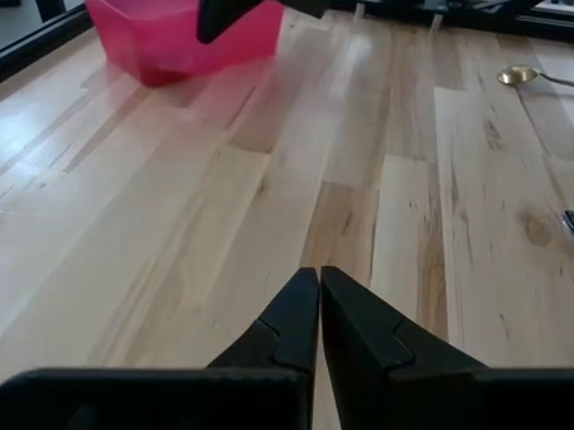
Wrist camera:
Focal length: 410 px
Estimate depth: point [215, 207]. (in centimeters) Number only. 28.0
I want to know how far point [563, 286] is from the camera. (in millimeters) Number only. 247
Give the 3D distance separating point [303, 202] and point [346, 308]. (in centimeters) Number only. 21.1
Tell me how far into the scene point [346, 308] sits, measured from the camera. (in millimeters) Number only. 79
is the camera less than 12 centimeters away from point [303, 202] no
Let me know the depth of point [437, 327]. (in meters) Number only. 0.222
